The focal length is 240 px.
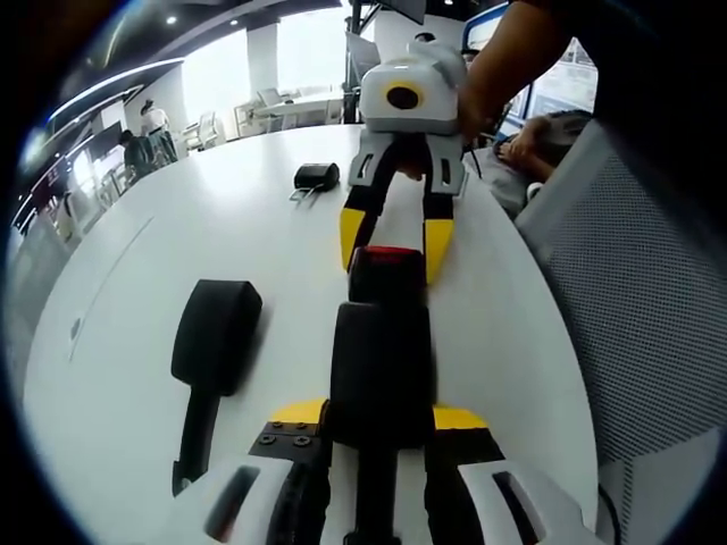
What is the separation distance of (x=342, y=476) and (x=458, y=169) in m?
0.22

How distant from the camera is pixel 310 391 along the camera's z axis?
128 mm

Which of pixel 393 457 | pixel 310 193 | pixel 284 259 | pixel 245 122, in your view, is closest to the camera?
pixel 393 457

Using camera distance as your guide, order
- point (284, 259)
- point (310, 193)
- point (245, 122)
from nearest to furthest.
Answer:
1. point (284, 259)
2. point (310, 193)
3. point (245, 122)

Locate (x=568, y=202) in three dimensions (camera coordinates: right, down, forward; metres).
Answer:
(0.202, -0.091, 0.177)

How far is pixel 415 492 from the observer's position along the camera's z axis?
9.1cm

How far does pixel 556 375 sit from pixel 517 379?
3.7 centimetres

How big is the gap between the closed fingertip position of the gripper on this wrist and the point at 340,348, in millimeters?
37

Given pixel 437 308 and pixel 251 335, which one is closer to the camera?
pixel 251 335

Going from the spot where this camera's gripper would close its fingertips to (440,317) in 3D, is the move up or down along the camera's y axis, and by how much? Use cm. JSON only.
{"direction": "up", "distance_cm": 4.0}

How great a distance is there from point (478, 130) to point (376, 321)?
0.675 ft

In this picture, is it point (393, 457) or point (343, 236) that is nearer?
point (393, 457)

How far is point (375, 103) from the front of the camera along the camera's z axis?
5.82 inches

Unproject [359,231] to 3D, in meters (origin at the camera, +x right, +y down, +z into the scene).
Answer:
(-0.011, -0.045, 0.178)

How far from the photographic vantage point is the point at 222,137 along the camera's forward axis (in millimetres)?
2816

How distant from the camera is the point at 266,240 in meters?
0.21

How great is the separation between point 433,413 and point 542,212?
0.812 feet

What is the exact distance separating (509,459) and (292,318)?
0.552ft

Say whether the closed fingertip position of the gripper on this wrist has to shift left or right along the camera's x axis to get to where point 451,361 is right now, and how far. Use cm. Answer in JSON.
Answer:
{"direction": "right", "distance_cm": 4.5}

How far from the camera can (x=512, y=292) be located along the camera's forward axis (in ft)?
0.58

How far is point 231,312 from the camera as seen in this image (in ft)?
0.41

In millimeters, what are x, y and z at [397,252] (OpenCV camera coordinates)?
(15, -25, 157)

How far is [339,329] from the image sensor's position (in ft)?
0.38

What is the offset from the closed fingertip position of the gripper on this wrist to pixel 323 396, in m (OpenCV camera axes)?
(-0.033, 0.002, 0.010)

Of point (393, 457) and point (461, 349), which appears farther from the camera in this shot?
point (461, 349)

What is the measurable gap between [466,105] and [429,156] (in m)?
0.07

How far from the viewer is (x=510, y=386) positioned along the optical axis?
12.8 centimetres
